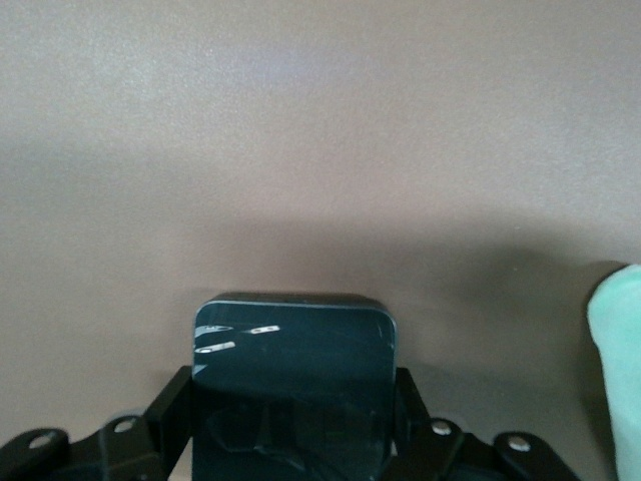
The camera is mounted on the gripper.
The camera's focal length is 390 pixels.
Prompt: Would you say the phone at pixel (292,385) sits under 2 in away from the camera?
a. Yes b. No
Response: b. No

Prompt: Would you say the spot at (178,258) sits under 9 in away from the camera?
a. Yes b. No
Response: a. Yes

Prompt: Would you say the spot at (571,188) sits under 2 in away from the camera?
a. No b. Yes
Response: a. No

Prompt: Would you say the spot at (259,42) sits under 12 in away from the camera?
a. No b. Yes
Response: b. Yes

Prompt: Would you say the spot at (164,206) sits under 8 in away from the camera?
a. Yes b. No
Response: a. Yes

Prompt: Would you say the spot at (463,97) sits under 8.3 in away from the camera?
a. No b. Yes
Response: b. Yes

